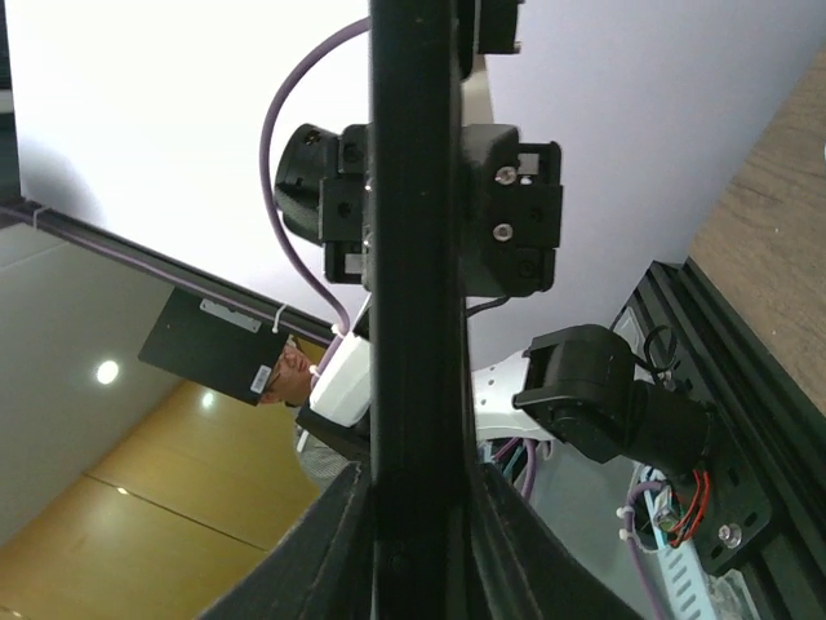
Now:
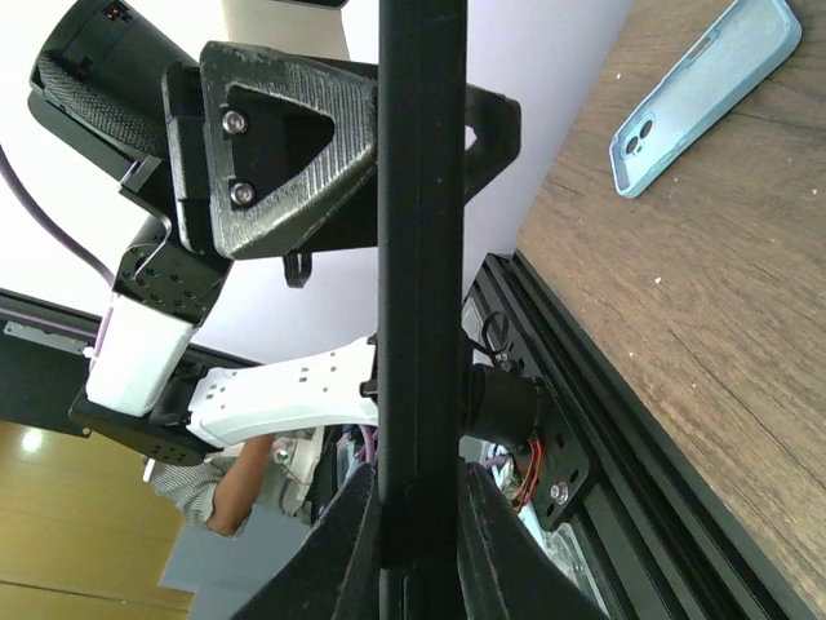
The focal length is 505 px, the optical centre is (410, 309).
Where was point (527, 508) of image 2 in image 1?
[686, 544]
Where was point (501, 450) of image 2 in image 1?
[657, 475]
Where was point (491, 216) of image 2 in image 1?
[660, 221]
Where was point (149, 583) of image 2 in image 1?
hidden
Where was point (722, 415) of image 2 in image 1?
out of view
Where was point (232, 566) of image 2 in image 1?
hidden
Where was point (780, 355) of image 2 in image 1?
out of view
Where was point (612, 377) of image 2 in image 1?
[808, 414]
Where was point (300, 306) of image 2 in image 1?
hidden
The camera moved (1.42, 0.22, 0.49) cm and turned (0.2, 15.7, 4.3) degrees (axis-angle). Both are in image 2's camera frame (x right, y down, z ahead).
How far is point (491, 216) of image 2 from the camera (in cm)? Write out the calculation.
Match in image 1: (660, 221)
Lens distortion: small
Corrected for the turn = (660, 221) rotated by (-0.2, -15.7, -4.3) degrees = (499, 218)
Disparity in x = 499 − 491 = 8 px, too small to triangulate
Depth ≈ 67.8 cm
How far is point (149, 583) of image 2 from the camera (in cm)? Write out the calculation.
Match in image 1: hidden, so can't triangulate
Depth ≈ 237.7 cm
